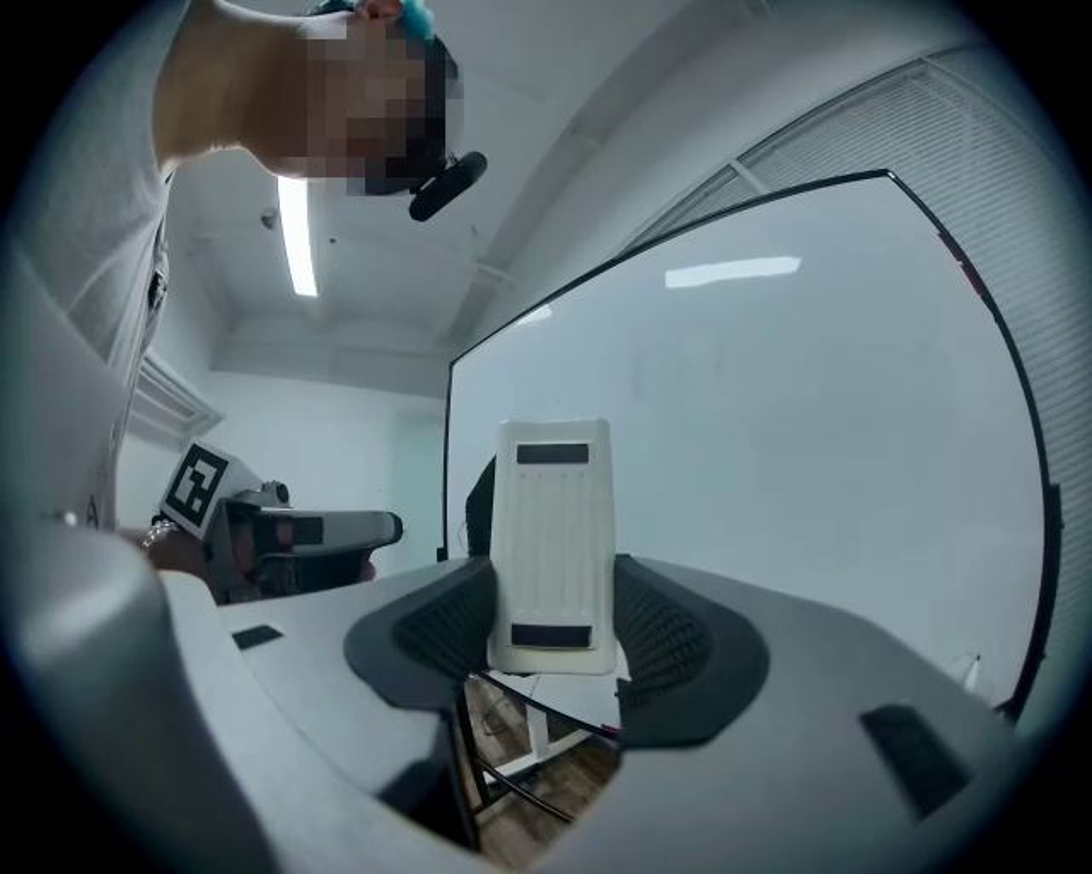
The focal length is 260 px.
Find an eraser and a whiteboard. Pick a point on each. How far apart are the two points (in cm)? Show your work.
Eraser: pixel (553, 511), depth ~ 11.1 cm
Whiteboard: pixel (768, 444), depth ~ 26.9 cm
Offset in the image plane ~ 27.2 cm
Depth offset = 26.9 - 11.1 = 15.8 cm
Distance = sqrt(offset in the image plane**2 + depth offset**2) = sqrt(27.2**2 + 15.8**2) = 31.5 cm
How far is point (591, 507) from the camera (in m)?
0.110
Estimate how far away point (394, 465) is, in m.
2.430
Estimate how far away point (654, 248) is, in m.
0.414
